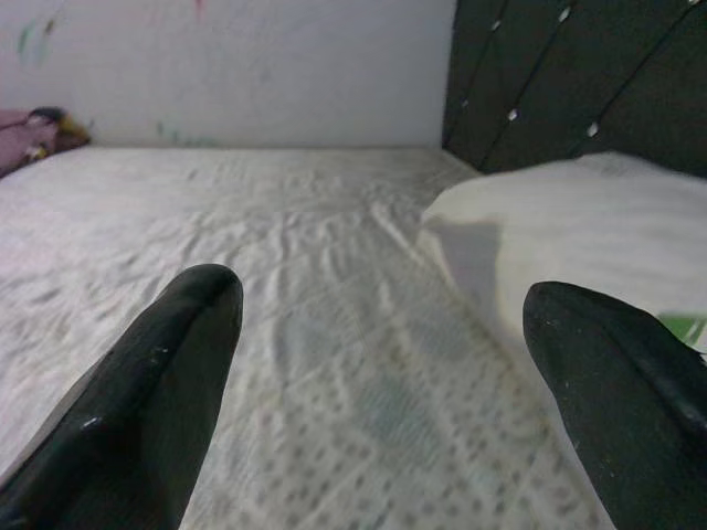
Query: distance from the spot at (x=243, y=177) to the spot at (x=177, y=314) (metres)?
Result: 1.037 metres
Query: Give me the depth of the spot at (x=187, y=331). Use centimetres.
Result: 7.2 centimetres
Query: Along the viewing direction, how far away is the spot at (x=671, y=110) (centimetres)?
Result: 59.6 centimetres
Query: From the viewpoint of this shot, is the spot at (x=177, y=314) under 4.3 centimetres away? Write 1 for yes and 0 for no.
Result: 0
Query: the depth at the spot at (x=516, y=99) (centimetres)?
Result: 96.1 centimetres
